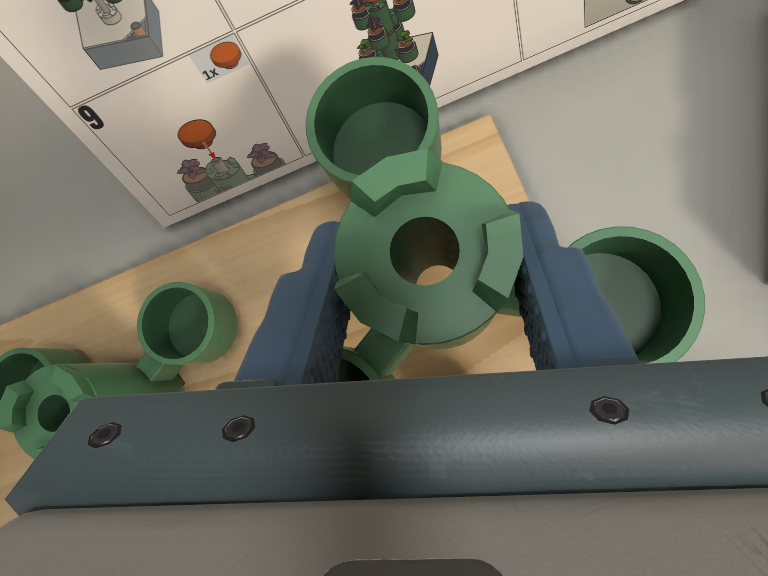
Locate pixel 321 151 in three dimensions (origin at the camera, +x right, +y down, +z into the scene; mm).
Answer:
(-22, -48, 187)

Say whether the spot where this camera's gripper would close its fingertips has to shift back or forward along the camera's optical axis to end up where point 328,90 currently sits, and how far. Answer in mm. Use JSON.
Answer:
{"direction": "forward", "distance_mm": 28}

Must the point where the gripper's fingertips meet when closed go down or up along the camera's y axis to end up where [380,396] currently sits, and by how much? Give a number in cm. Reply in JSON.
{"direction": "down", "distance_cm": 3.0}

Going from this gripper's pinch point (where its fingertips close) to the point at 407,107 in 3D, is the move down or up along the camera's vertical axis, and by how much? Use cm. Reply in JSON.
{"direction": "up", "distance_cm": 5.9}

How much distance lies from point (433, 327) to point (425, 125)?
110 mm

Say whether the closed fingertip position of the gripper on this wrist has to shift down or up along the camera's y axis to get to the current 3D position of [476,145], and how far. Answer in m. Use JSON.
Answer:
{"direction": "up", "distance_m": 0.075}

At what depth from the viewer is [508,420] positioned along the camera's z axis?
0.07m

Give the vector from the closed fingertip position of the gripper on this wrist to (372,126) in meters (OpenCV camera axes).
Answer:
(-0.019, -0.051, 0.052)

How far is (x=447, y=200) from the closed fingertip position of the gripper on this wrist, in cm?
2.8

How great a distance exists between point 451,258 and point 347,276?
0.184 ft

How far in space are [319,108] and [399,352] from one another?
0.304 ft

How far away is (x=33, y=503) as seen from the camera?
0.07m

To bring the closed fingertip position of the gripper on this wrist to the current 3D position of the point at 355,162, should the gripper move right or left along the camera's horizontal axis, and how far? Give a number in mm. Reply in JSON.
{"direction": "left", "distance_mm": 25}

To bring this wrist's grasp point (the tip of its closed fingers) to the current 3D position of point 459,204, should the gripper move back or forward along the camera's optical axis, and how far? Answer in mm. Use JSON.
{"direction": "back", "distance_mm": 28}

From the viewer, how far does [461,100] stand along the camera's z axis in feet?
1.14

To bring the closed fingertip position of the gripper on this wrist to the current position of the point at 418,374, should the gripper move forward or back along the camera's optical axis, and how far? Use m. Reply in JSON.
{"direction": "forward", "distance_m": 0.156}

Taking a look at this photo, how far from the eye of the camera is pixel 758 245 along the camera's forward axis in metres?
0.31

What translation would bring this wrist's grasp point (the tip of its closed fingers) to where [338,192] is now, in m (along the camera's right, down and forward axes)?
(-0.043, -0.047, 0.179)

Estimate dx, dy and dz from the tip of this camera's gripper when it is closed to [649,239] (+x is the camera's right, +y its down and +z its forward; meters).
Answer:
(0.070, -0.001, 0.003)

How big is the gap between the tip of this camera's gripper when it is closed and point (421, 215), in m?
0.03
